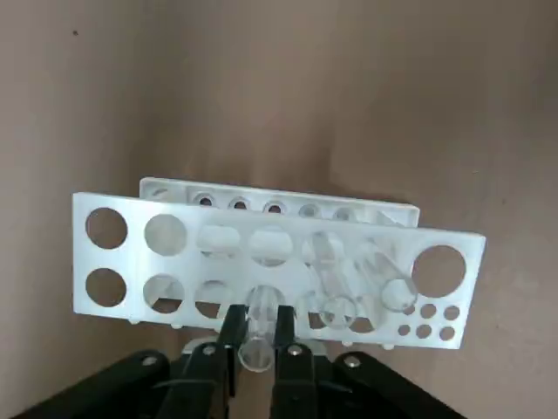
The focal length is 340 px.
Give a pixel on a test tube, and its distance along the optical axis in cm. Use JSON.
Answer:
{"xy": [258, 335], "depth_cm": 13.1}

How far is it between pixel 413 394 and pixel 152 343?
266 millimetres

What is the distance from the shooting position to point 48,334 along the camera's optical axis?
0.29 meters

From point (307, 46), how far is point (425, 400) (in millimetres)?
236

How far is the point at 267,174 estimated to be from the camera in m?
0.27

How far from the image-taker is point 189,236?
176 millimetres

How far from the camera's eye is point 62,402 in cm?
8.5

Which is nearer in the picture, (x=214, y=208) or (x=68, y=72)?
(x=214, y=208)

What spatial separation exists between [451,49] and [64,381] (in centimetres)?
42.7

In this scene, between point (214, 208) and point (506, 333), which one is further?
point (506, 333)

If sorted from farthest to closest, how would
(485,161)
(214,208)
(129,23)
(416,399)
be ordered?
(485,161)
(129,23)
(214,208)
(416,399)

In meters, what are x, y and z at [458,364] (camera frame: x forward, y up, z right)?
(0.302, -0.135, 0.160)

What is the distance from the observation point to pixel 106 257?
0.18 meters

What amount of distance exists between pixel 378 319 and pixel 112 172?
0.732 feet

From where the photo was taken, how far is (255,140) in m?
0.26

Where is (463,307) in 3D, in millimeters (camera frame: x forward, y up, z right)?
(189, -53, 103)

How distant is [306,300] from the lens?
0.18m

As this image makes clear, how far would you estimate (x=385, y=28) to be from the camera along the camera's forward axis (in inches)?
9.66
